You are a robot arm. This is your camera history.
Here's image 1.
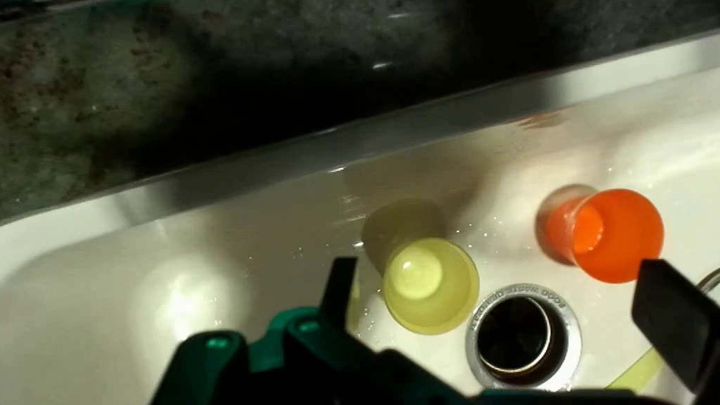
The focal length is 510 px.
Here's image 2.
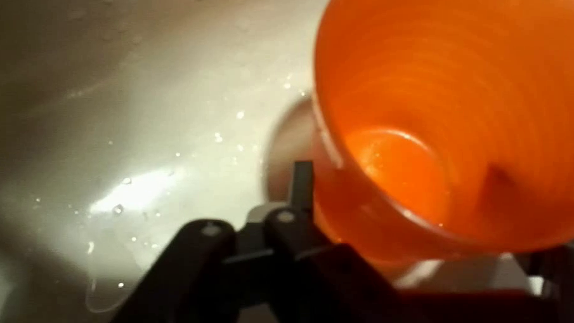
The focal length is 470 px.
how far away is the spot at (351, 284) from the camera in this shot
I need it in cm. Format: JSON {"value_cm": 9.0}
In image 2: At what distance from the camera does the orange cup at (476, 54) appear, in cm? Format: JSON {"value_cm": 12.5}
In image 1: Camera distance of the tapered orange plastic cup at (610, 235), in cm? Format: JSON {"value_cm": 46.0}
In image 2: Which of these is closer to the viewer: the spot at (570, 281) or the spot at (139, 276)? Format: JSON {"value": "spot at (570, 281)"}
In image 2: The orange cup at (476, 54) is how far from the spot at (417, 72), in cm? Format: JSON {"value_cm": 2.1}
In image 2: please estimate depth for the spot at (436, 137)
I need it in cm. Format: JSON {"value_cm": 16.4}
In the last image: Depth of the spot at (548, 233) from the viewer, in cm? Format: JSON {"value_cm": 10.0}
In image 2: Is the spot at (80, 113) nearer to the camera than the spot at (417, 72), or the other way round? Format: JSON {"value": "spot at (417, 72)"}
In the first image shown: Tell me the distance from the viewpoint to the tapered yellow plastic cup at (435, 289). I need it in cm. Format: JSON {"value_cm": 39.7}
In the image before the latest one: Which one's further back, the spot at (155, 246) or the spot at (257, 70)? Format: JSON {"value": "spot at (155, 246)"}
